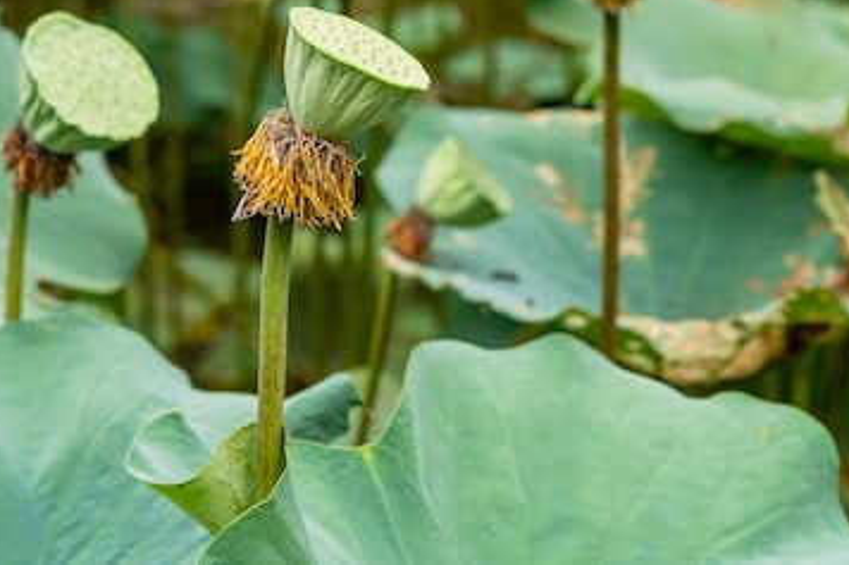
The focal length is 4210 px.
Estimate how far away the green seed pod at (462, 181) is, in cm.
279.4
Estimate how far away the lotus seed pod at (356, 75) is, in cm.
228.3
